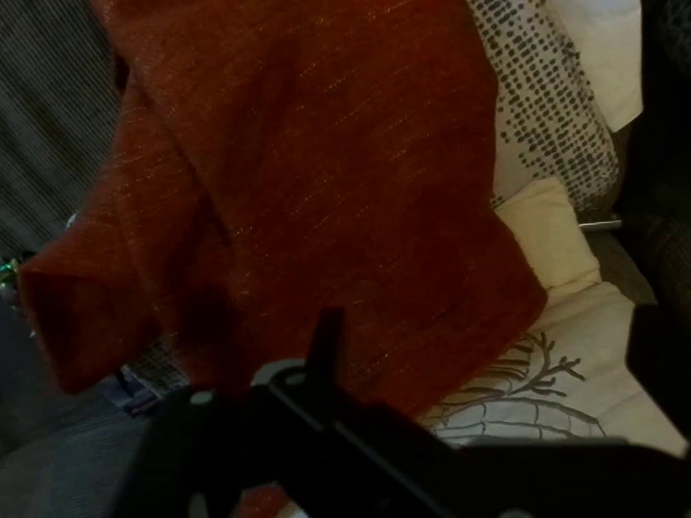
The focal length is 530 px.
The distance between the lens and point 482,229 is 16.5 inches.
Point 46,280 lies at roughly 19.1 inches from the camera.
Taking point 144,115 as the reference, point 74,410 is farther away by 11.9 inches.
From point 144,115 to point 290,178 it is 6.6 inches.
Depth-wise, of point 290,178 and point 576,216, the nearer is point 290,178.
Point 46,280 and point 74,410 are 14.7 inches apart.
